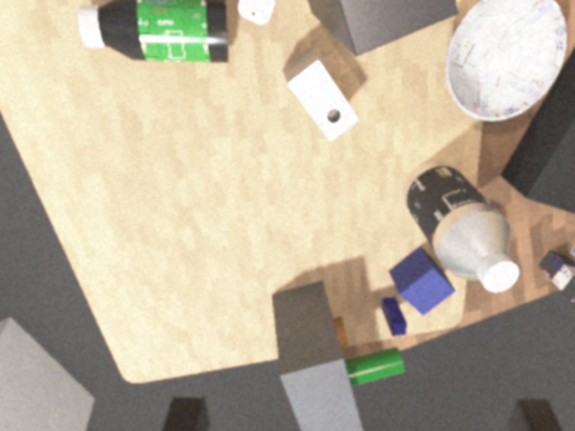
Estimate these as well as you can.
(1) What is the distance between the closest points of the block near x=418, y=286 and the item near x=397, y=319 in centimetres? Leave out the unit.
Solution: 1.8
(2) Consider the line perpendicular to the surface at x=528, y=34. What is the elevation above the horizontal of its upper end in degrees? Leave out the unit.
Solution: 39
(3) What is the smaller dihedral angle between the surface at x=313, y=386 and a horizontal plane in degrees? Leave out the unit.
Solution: 0
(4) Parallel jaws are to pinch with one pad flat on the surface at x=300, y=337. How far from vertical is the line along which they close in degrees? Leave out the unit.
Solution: 90
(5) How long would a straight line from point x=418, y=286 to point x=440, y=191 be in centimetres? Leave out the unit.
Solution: 12.5
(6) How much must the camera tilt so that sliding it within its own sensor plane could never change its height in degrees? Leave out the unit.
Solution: 29
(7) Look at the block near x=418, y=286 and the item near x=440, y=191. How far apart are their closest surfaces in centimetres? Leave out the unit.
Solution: 3.7
